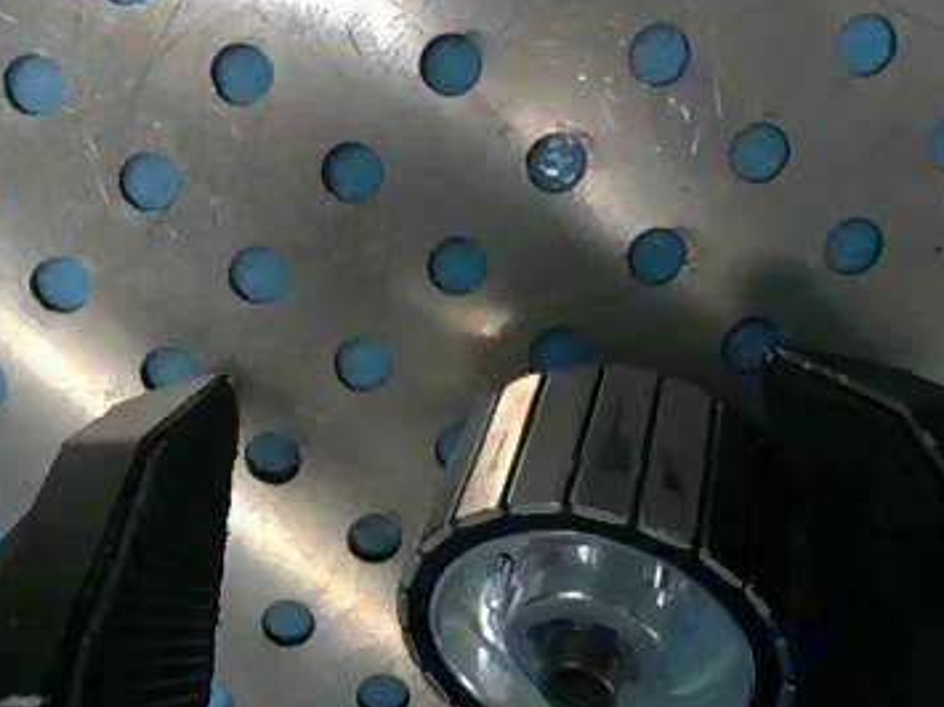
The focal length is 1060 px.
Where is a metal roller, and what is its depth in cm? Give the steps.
Location: (594, 580)
Edges: (401, 580), (784, 565)
Span in the image = √((784 - 401)² + (580 - 565)²) = 383 px
True span ≈ 3.6 cm
Depth = focal length × true span / span in the image = 1060 × 3.6 / 383 = 10.0 cm
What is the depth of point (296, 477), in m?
0.127
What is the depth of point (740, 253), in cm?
11.6
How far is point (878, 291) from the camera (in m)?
0.116
